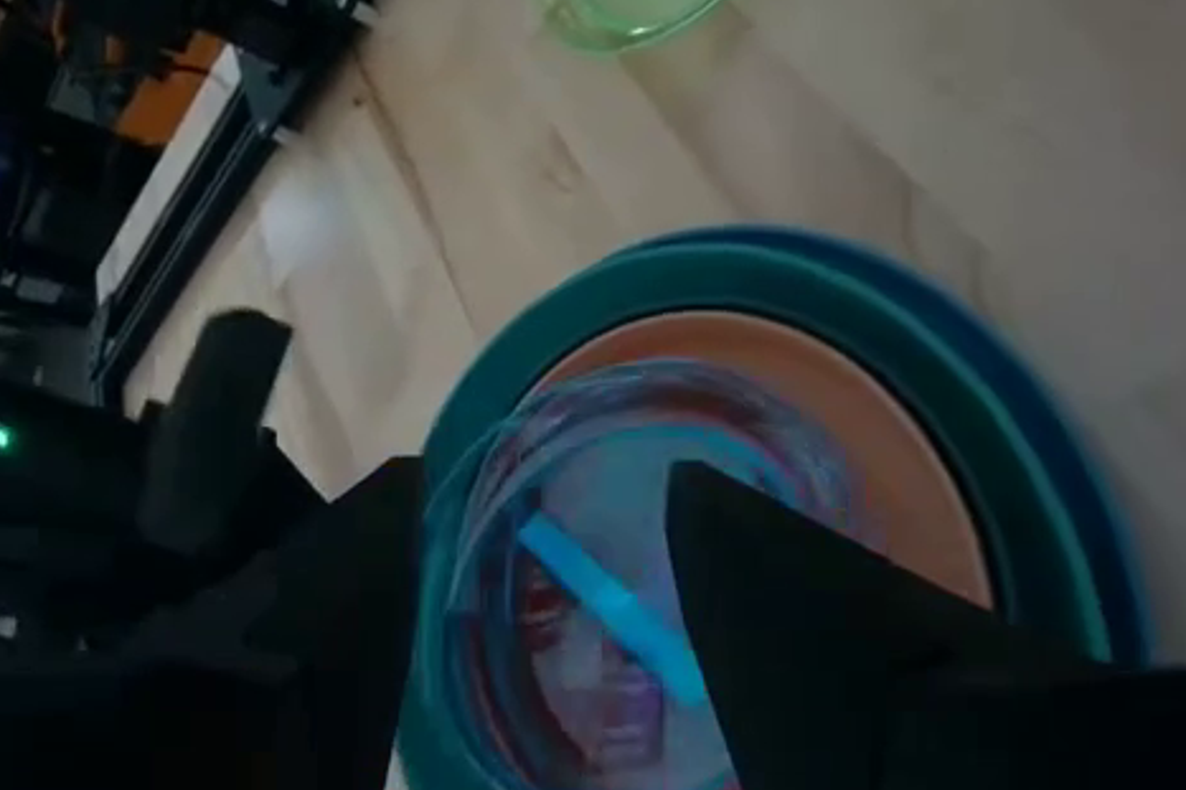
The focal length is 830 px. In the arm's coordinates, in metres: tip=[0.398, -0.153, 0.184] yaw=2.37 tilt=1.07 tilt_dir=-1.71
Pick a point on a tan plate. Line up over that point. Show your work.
Tan plate: at (912, 506)
Spot straight below the gripper: (1016, 631)
Error right in the image: about -0.005 m
Error up in the image: about 0.028 m
Image right, in the arm's axes = (cos(yaw), sin(yaw)) = (cos(2.37), sin(2.37)) = (-0.717, 0.697)
Image up, in the arm's axes = (-sin(yaw), cos(yaw)) = (-0.697, -0.717)
Move = error right * image right + error up * image up = -0.005 * (-0.717, 0.697) + 0.028 * (-0.697, -0.717) = (-0.016, -0.024) m
New position = tip + move = (0.398, -0.153) + (-0.016, -0.024) = (0.382, -0.177) m
Length of the move = sqrt((-0.016)^2 + (-0.024)^2) = 0.029 m
Lined up before the move (within 0.02 m)? 0.029 >= 0.02, so no
